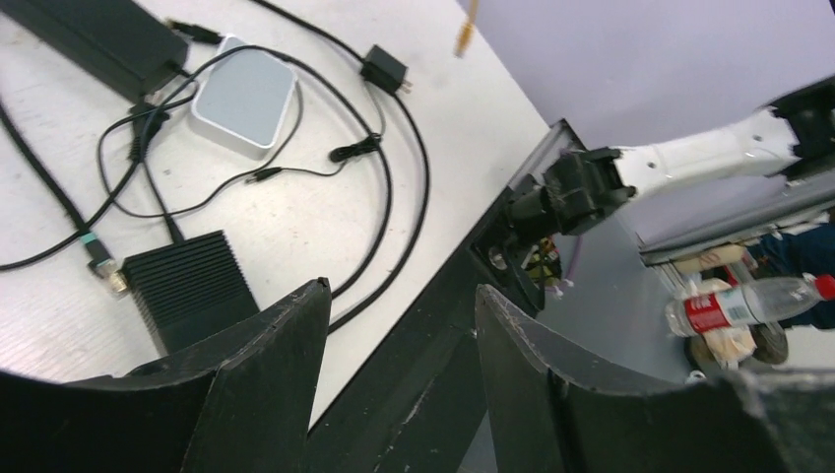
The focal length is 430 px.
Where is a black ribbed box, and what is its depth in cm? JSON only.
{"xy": [189, 290], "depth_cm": 28.6}
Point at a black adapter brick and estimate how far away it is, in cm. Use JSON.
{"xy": [105, 33], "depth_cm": 30.1}
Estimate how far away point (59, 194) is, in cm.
27.7
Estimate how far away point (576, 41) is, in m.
0.690
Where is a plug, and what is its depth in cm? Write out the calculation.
Location: (384, 69)
Edges: (378, 86), (397, 60)
Apparent size = sqrt((397 - 378)^2 + (86 - 60)^2) = 32 px
True size: about 3.9 cm
Distance = focal length * true size / apparent size = 430 * 3.9 / 32 = 52.4 cm
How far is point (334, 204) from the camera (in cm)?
41.2
